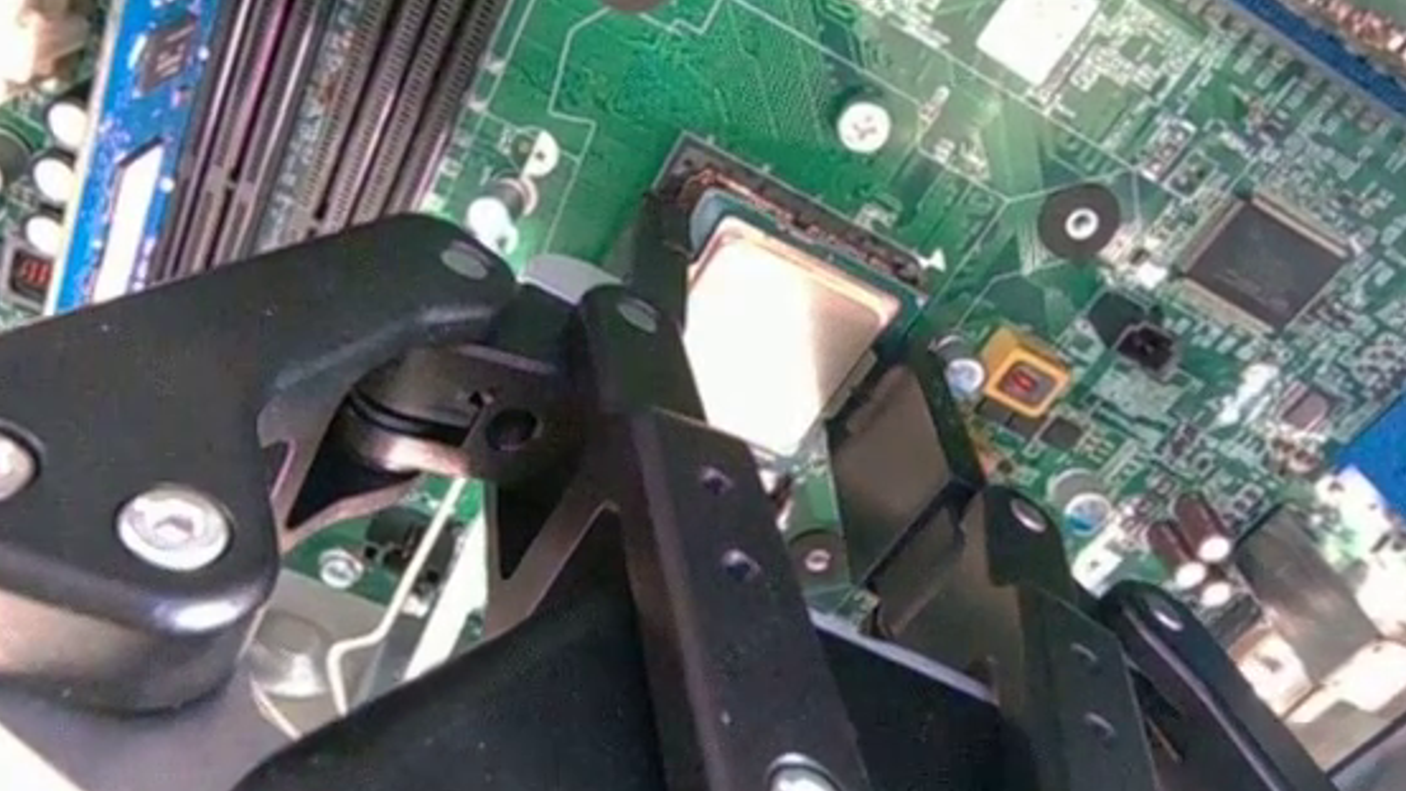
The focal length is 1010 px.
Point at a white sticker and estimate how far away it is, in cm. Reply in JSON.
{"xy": [1046, 13], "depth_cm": 13.6}
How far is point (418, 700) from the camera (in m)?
0.066
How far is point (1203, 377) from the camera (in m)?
0.166
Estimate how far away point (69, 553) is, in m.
0.061
